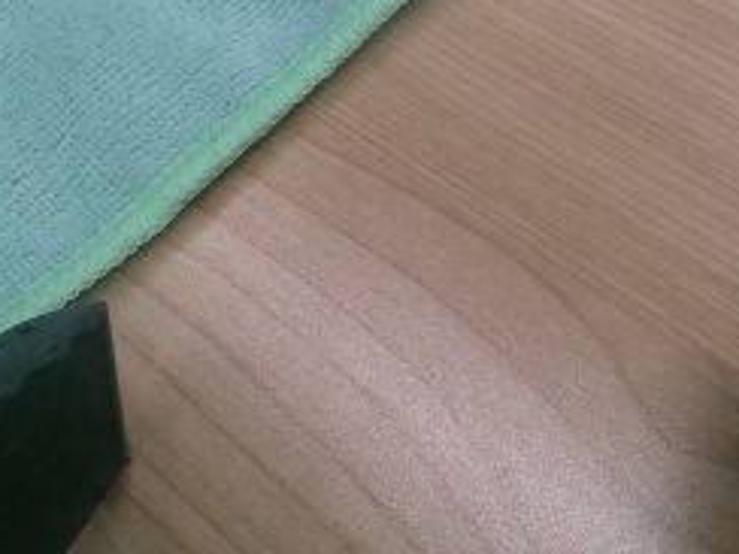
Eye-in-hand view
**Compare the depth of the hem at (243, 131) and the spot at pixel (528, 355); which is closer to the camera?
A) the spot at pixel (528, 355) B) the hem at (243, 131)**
A

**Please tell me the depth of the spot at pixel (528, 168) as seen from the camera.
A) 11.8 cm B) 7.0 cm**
A

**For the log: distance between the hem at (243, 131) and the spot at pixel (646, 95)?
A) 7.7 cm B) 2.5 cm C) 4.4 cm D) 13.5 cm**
A

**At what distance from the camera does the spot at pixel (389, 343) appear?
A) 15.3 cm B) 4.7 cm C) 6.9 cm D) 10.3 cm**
D

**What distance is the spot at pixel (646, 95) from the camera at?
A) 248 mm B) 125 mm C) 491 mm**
B

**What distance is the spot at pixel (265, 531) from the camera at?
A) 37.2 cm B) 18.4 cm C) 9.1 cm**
C

